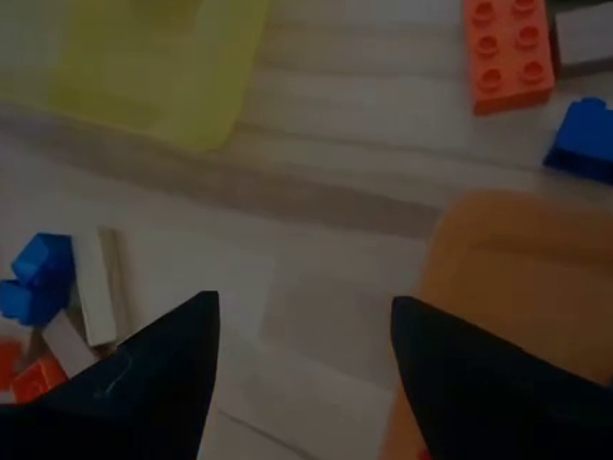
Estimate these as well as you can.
Question: Quick question: does the blue brick @ column 28, row 305 need to move left to line up with the motionless gripper?
[A] Yes
[B] No
Answer: B

Question: in the frame, does the small blue block @ column 606, row 138 sit left or right of the blue brick @ column 28, row 305?
[A] left
[B] right
Answer: B

Question: Hey, can you tell me whether the small blue block @ column 606, row 138 is closer to the camera or farther from it than the blue brick @ column 28, row 305?
[A] farther
[B] closer
Answer: B

Question: Hey, in this wrist-cam shot, is the blue brick @ column 28, row 305 down or up from the small blue block @ column 606, row 138?
[A] down
[B] up
Answer: A

Question: In the image, should the orange tray @ column 584, row 280 move up or down to reach the small blue block @ column 606, row 138?
[A] down
[B] up
Answer: B

Question: With the orange tray @ column 584, row 280 as the goal, is the required motion of the blue brick @ column 28, row 305 to the left or to the right in the image?
[A] left
[B] right
Answer: B

